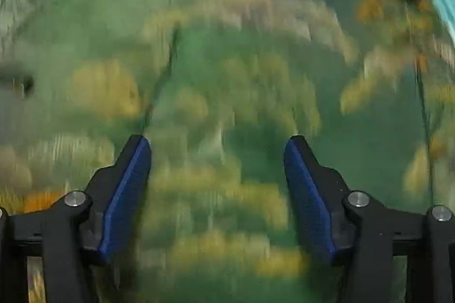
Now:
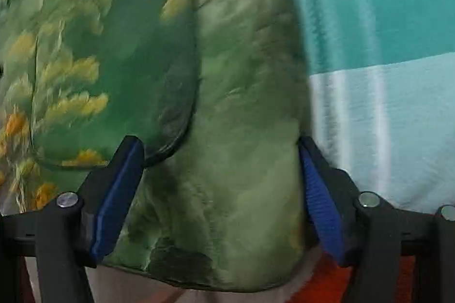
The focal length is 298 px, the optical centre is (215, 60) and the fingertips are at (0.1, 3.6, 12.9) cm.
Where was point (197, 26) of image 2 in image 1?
[436, 208]
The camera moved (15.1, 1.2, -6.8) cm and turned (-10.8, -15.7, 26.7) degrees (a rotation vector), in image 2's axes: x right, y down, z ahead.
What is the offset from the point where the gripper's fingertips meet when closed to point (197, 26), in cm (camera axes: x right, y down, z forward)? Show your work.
Same point in image 1: (436, 208)
Lens distortion: too large to triangulate
Depth by eye ≈ 13.8 cm
Right of the camera = (x - centre x) * depth / focal length = (197 - 215) * 13.8 / 298 = -0.8 cm
Down from the camera = (y - centre y) * depth / focal length = (26 - 60) * 13.8 / 298 = -1.6 cm
Offset = (right, down, depth) - fingertips = (-0.8, -1.6, 13.8) - (0.1, 3.6, 12.9) = (-0.9, -5.2, 0.9) cm
Would the fingertips close on that exact spot? no
